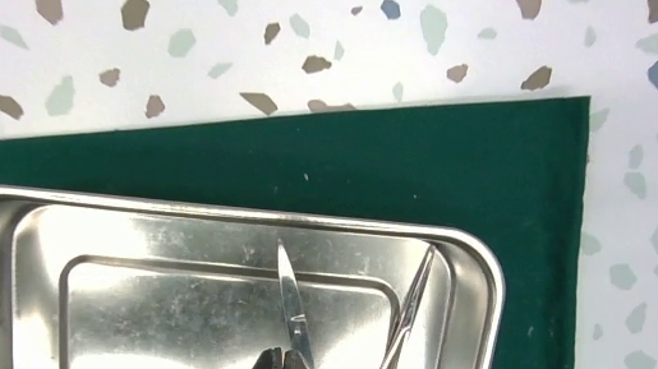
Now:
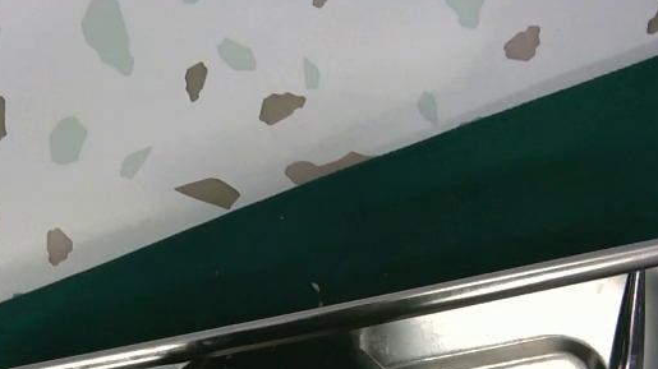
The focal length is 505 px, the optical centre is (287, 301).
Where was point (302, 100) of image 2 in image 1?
[329, 64]
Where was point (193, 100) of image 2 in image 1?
[266, 44]
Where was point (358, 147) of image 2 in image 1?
[353, 101]
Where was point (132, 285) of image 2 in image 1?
[195, 144]
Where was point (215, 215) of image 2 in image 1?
[258, 116]
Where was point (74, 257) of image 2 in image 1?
[163, 116]
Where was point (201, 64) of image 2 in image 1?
[277, 24]
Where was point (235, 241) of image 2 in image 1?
[267, 136]
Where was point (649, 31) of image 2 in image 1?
[521, 87]
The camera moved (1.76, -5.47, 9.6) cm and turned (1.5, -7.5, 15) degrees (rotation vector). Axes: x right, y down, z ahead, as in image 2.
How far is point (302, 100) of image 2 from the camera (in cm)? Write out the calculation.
Same point in image 1: (329, 64)
Lens distortion: small
With the camera's turn undone = (329, 64) rotated by (-1.5, 7.5, -15) degrees = (333, 66)
Parallax in y = 66 − 100 = -34 px
Pixels from centre = 66 − 301 = -235 px
Depth = (focal length × move down − pixels from centre × move ahead) ÷ parallax = (505 × (-5.47) − (-235) × 9.6) ÷ (-34) = (-2762.35 − (-2256)) ÷ (-34) = -506.35 ÷ (-34) = 14.9 cm
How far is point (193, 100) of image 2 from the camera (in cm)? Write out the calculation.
Same point in image 1: (266, 44)
Lens distortion: small
With the camera's turn undone = (266, 44) rotated by (-1.5, 7.5, -15) degrees = (268, 67)
Parallax in x = 268 − 193 = 75 px
Pixels from centre = 268 − 287 = -19 px
Depth = (focal length × move right − pixels from centre × move ahead) ÷ parallax = (505 × 1.76 − (-19) × 9.6) ÷ 75 = (888.8 − (-182.4)) ÷ 75 = 1071.2 ÷ 75 = 14.3 cm
